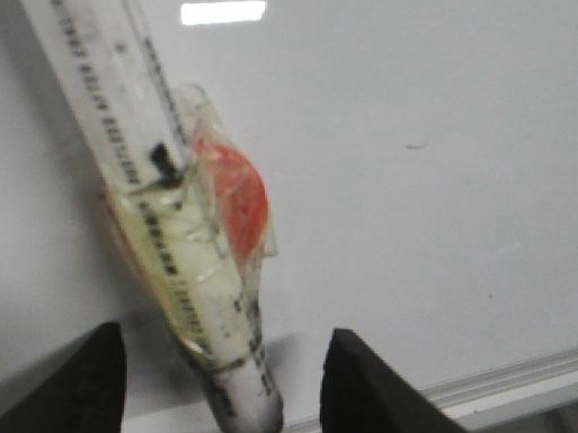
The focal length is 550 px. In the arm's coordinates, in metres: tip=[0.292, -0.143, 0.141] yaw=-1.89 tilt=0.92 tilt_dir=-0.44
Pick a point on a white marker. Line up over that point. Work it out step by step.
White marker: at (193, 276)
Spot straight below the gripper: (224, 365)
Error right in the picture: about -0.012 m
Error up in the picture: about 0.005 m
Picture right, in the arm's axes = (cos(yaw), sin(yaw)) = (cos(-1.89), sin(-1.89)) = (-0.314, -0.949)
Picture up, in the arm's axes = (-sin(yaw), cos(yaw)) = (0.949, -0.314)
Move = error right * picture right + error up * picture up = -0.012 * (-0.314, -0.949) + 0.005 * (0.949, -0.314) = (0.009, 0.010) m
New position = tip + move = (0.292, -0.143) + (0.009, 0.010) = (0.301, -0.133) m
Distance to move = sqrt(0.009^2 + 0.010^2) = 0.013 m
Lined up before moving (within 0.02 m)? 0.013 < 0.02, so yes
